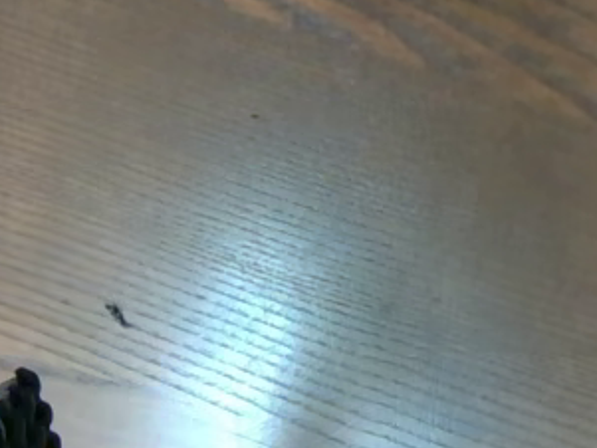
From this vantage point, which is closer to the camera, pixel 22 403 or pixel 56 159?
pixel 22 403

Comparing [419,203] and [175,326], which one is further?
[175,326]

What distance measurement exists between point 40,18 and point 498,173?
0.209m

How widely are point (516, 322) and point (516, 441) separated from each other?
6.0 cm

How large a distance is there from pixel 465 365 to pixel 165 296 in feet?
0.468

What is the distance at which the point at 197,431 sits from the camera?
0.319 meters

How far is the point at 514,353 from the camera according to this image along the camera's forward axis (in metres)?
0.292

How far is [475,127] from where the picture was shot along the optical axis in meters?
0.272

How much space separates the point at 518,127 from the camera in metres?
0.269

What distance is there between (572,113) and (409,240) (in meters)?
0.089

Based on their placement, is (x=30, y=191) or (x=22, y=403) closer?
(x=22, y=403)

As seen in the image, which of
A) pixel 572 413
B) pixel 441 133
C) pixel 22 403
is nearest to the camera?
pixel 22 403

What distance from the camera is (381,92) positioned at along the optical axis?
0.273 m

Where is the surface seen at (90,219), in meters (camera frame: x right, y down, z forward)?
(-0.094, -0.002, 0.301)

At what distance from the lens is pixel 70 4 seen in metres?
0.281

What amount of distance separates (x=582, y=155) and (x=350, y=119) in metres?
0.102

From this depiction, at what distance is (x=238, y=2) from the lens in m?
0.272

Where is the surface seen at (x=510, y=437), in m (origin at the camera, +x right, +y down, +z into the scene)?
(0.101, 0.102, 0.302)

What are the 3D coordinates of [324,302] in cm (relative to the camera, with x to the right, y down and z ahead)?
(1.2, 3.6, 29.7)

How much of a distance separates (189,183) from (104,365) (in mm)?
99

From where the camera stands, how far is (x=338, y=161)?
0.926 feet

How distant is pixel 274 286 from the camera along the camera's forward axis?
0.979 ft

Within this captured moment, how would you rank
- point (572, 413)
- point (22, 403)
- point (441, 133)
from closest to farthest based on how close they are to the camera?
point (22, 403) < point (441, 133) < point (572, 413)
